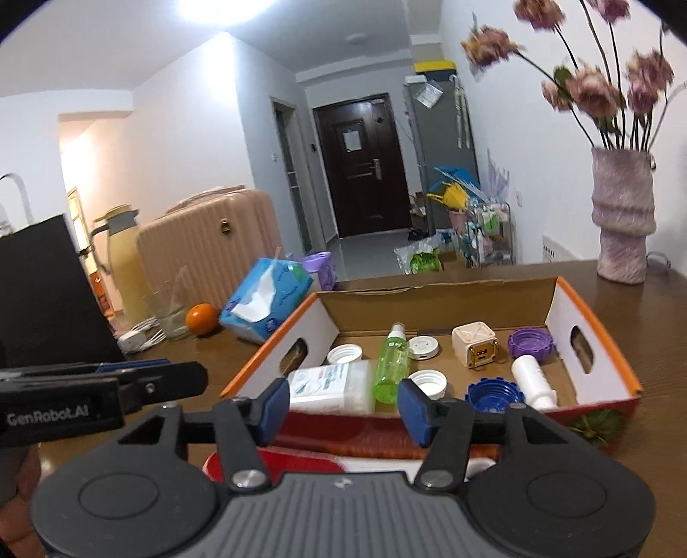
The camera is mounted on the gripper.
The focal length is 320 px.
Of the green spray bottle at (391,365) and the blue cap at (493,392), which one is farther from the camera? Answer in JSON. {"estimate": "green spray bottle"}
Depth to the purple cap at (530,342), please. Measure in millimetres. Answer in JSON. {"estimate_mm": 308}
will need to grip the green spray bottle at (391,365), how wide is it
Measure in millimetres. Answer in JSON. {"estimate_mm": 31}
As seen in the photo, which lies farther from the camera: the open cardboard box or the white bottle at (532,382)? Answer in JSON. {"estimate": "open cardboard box"}
